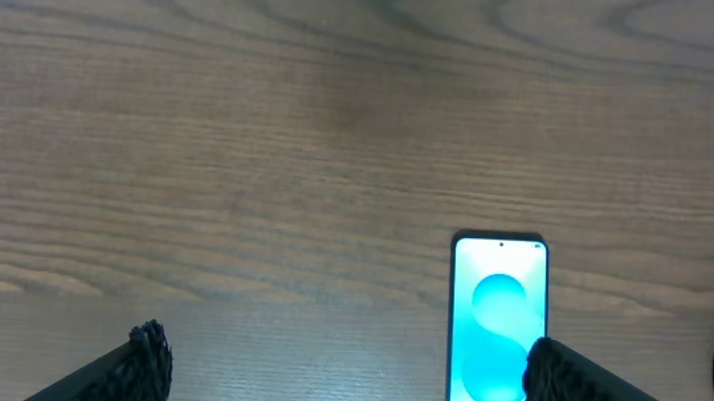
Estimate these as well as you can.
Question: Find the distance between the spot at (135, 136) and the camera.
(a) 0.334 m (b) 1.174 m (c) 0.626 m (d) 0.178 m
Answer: (a)

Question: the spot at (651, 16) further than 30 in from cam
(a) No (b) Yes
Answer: (a)

